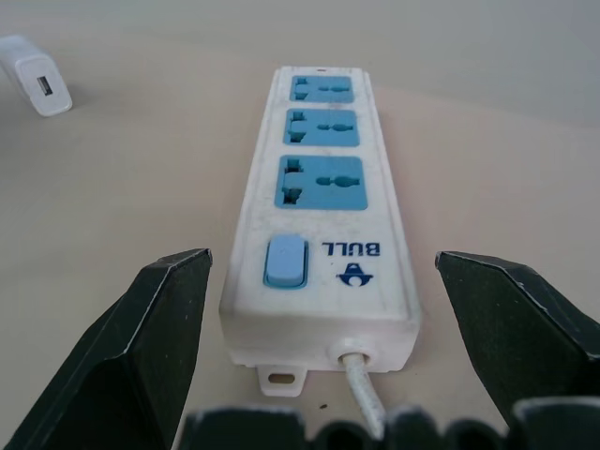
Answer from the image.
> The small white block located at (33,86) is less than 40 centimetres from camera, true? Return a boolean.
true
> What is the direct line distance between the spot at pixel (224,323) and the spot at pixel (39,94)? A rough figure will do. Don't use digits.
twenty-three centimetres
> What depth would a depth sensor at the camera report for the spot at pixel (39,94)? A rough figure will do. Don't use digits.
twenty-four centimetres
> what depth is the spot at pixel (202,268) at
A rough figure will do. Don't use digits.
ten centimetres
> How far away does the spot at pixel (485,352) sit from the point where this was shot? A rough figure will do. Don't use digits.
eight centimetres
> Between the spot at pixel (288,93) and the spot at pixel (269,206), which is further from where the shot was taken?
the spot at pixel (288,93)
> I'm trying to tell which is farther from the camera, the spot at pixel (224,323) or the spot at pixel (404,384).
the spot at pixel (404,384)
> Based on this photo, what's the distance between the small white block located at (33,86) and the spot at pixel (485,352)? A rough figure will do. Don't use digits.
twenty-nine centimetres
